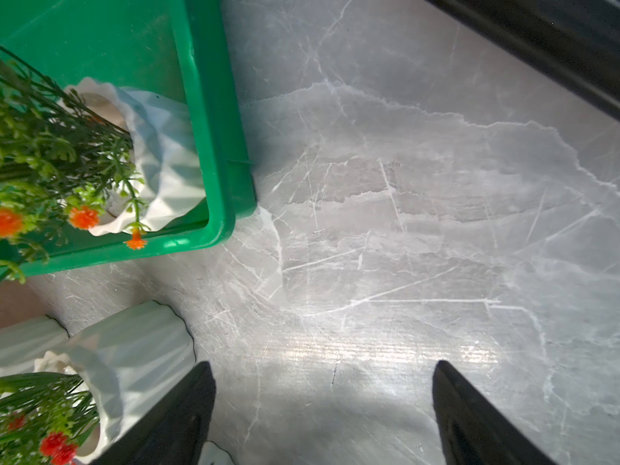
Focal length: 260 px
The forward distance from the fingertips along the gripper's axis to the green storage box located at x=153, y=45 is 20.2 cm.
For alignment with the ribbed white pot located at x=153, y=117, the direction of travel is left.
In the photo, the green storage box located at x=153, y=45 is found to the left of the gripper.
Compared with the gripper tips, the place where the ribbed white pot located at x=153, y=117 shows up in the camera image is higher.
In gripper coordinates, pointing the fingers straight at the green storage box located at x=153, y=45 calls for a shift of 14.8 cm left and 11.8 cm up.
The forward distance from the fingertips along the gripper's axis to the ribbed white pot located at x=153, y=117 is 9.7 cm.
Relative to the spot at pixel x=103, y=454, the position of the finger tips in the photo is higher.
